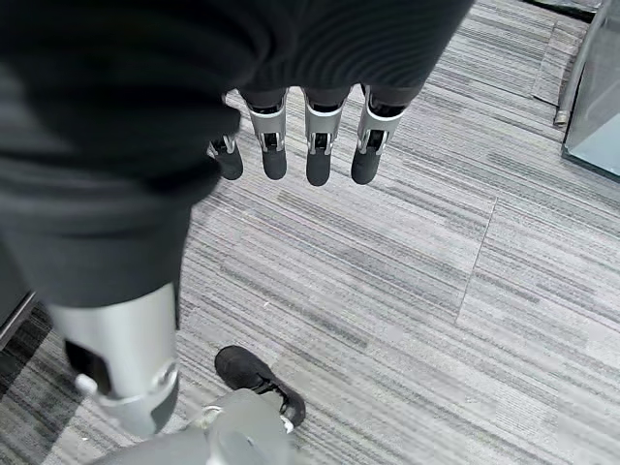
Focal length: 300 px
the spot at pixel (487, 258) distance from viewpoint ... 618 mm.
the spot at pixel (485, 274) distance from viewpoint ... 606 mm.
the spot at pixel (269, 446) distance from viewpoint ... 259 mm.
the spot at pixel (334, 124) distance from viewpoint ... 150 mm.
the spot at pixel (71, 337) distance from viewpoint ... 72 mm.
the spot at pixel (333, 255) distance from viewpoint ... 629 mm.
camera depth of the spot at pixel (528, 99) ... 757 mm.
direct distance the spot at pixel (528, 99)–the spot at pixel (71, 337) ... 1005 mm.
